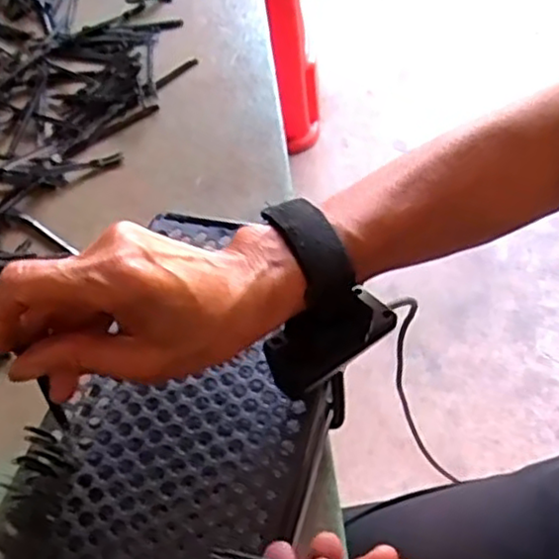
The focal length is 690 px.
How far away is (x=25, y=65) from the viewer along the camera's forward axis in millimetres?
651

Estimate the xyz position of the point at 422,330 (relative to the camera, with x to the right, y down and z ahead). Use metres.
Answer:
(0.233, 0.083, 1.116)

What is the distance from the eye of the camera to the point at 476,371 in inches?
42.29

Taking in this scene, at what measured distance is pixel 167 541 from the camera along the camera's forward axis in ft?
1.166

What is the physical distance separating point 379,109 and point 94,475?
107.6 cm

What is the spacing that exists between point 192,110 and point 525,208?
357mm

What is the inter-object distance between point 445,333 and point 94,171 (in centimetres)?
69.6

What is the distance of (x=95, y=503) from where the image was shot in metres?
0.371

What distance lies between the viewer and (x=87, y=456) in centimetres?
38.4

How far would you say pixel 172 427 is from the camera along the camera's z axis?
390 millimetres

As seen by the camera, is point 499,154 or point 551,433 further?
point 551,433

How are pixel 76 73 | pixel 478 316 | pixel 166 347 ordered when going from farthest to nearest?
pixel 478 316 → pixel 76 73 → pixel 166 347

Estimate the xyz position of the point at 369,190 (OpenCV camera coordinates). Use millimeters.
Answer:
(46, -46, 353)

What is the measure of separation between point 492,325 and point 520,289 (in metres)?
0.084

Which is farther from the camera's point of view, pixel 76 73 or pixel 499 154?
pixel 76 73

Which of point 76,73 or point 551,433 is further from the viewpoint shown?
point 551,433

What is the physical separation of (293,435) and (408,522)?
0.175 meters

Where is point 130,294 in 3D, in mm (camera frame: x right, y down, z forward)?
(-60, 6, 288)

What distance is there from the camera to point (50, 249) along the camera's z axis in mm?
552

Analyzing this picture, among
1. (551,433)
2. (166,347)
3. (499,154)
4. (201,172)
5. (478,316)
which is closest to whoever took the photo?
(166,347)

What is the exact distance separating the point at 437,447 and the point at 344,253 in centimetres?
76.7

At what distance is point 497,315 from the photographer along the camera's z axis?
113.2 centimetres

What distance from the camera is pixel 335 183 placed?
1.314 m
